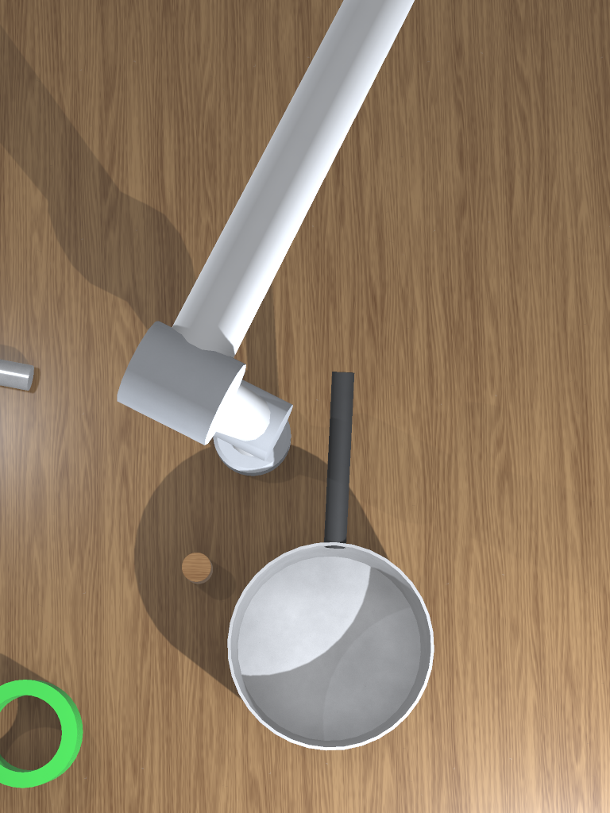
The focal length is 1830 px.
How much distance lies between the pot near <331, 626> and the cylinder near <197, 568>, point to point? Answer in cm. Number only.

15

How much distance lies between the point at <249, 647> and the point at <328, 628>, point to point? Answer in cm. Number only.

8

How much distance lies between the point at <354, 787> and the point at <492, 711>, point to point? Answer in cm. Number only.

16

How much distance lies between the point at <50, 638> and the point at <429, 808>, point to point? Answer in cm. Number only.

42

